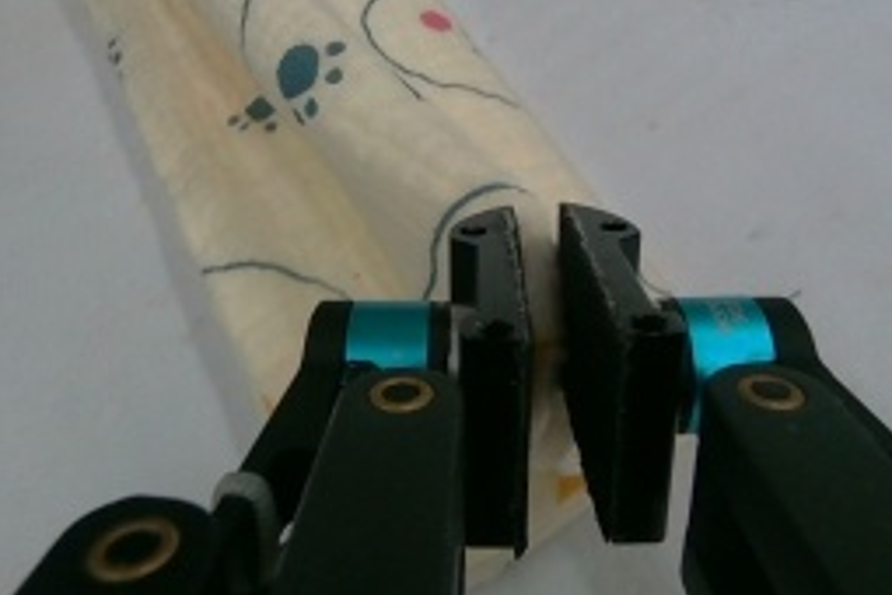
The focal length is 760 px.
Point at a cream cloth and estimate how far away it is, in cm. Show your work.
Location: (337, 127)
Edge pixels: (183, 226), (503, 84)
Size in the image = √((503 − 183)² + (226 − 84)²) = 350 px
Physical size ≈ 8.0 cm
Distance = focal length × physical size ÷ size in the image = 760 × 8.0 ÷ 350 = 17.4 cm
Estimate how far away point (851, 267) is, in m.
0.14
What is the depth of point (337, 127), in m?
0.16
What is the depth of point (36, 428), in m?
0.16
